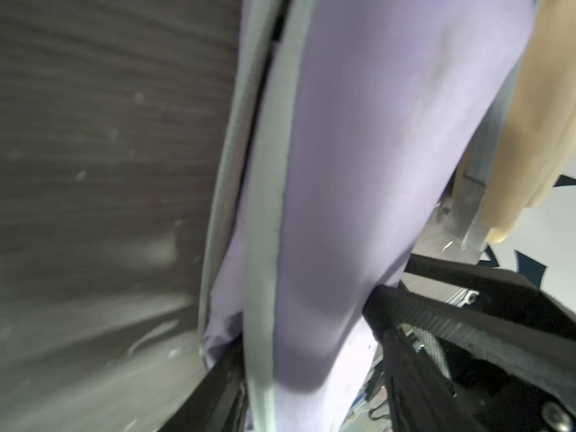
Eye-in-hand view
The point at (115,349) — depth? 3.2 in.
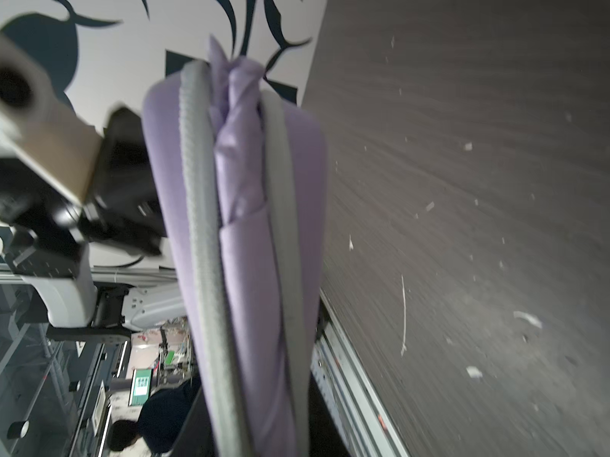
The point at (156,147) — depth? 2.3 in.
